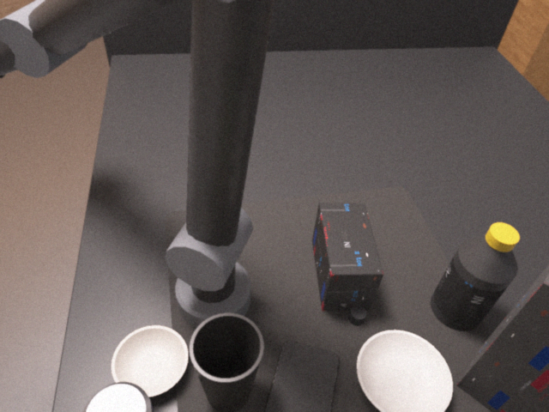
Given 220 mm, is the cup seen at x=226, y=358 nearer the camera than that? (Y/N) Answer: N
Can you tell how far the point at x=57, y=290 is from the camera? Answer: Roughly 1449 mm
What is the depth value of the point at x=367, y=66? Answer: Roughly 1021 mm
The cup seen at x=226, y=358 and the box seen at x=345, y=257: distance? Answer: Roughly 177 mm
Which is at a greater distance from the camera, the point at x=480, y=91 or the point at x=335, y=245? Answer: The point at x=480, y=91
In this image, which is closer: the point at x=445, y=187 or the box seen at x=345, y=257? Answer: The box seen at x=345, y=257
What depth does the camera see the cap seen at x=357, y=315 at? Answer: Roughly 561 mm
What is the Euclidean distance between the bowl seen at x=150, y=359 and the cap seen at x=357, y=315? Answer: Roughly 249 mm
